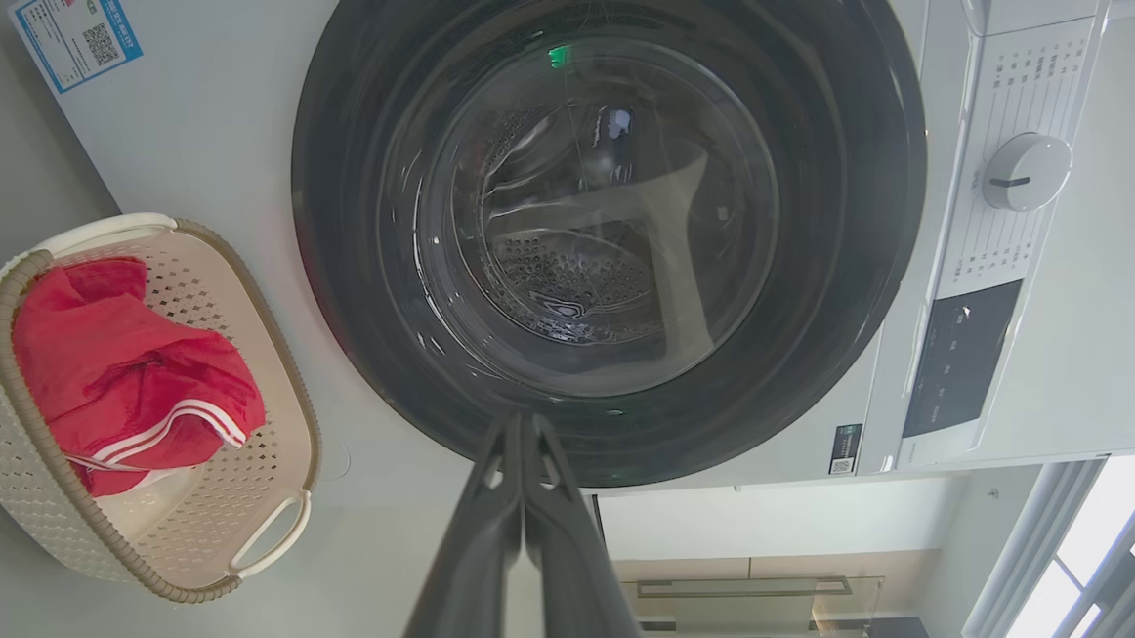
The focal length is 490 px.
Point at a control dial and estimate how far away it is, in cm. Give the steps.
Location: (1025, 172)
Edge pixels: (1020, 211), (1034, 133)
Apparent span = √((1034 - 1020)² + (211 - 133)²) = 79 px
Real span ≈ 4.4 cm
Distance = focal length × real span / apparent span = 490 × 4.4 / 79 = 27.3 cm
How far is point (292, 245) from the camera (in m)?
0.325
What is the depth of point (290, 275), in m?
0.337
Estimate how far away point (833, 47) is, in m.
0.235
